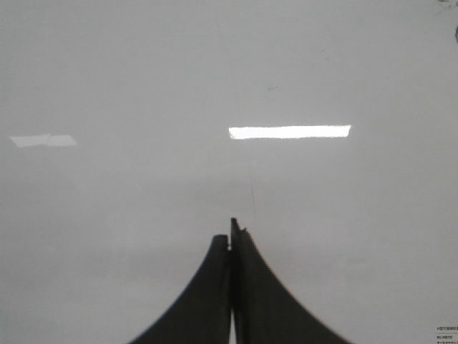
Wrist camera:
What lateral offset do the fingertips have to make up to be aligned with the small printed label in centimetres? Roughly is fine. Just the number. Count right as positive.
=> 19
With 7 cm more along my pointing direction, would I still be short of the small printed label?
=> yes
